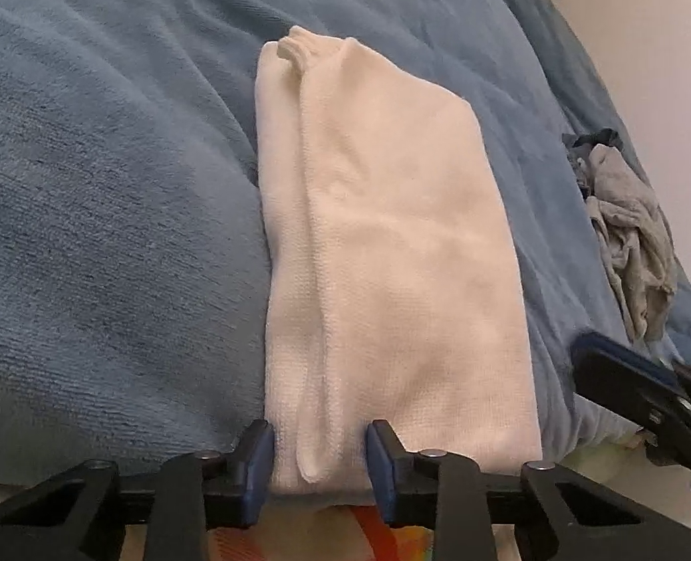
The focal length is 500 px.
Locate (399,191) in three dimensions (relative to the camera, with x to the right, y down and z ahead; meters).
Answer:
(0.023, -0.038, 0.212)

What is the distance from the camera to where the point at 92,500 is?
73 mm

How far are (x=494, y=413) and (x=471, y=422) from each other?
0.66 inches

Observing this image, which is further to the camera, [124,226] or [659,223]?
[659,223]

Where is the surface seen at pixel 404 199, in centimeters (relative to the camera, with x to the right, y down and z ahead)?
(2.5, -3.5, 21.1)

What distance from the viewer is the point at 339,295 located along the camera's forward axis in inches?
6.53

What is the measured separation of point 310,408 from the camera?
157mm

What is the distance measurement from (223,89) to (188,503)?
8.50 inches

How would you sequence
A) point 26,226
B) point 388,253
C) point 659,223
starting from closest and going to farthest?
point 26,226 → point 388,253 → point 659,223

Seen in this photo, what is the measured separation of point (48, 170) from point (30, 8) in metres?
0.09

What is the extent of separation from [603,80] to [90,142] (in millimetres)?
1494

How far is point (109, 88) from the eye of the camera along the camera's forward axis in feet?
0.49

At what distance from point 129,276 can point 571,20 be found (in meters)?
1.68

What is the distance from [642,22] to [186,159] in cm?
158.5

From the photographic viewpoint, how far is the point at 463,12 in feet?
1.65

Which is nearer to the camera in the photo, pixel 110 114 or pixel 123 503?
pixel 123 503

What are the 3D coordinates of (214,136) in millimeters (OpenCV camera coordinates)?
(-57, -65, 209)

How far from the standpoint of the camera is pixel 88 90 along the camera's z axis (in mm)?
141

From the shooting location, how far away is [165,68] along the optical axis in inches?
7.94

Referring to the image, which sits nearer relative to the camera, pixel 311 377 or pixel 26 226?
pixel 26 226

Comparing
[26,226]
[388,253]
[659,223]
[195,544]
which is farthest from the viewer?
[659,223]

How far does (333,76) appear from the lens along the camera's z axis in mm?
215

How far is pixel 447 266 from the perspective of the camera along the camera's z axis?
0.22m
